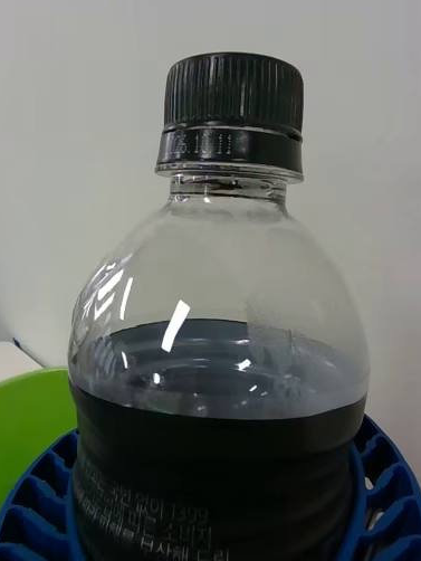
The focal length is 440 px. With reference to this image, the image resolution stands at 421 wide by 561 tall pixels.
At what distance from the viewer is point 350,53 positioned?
0.738 ft

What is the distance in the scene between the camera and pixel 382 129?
0.23m

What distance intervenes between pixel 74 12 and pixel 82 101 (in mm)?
70

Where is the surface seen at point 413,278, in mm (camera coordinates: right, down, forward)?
(117, -1, 253)

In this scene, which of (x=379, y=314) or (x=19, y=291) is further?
(x=19, y=291)

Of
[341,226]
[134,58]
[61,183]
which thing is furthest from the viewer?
[61,183]

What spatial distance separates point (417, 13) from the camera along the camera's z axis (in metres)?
0.20

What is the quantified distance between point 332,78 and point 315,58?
0.047 ft

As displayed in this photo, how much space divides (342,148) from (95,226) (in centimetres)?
29.1

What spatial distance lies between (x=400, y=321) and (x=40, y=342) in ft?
1.89

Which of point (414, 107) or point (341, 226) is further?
point (341, 226)

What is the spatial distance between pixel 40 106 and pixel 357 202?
34.4cm

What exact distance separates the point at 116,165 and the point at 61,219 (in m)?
0.14

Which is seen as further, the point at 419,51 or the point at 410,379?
the point at 410,379

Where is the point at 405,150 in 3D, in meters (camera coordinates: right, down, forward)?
(0.102, -0.068, 0.228)

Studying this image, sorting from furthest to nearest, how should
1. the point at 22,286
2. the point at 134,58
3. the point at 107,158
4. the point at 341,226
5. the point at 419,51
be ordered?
the point at 22,286 → the point at 107,158 → the point at 134,58 → the point at 341,226 → the point at 419,51

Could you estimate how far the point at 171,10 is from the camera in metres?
0.28

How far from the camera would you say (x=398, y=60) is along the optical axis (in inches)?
8.45

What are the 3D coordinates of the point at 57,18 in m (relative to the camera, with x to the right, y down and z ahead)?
(-0.129, -0.221, 0.364)

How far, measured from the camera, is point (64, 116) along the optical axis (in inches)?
16.59

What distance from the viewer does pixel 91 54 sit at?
0.36 m

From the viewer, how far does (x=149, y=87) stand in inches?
12.93

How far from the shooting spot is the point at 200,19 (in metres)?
0.27
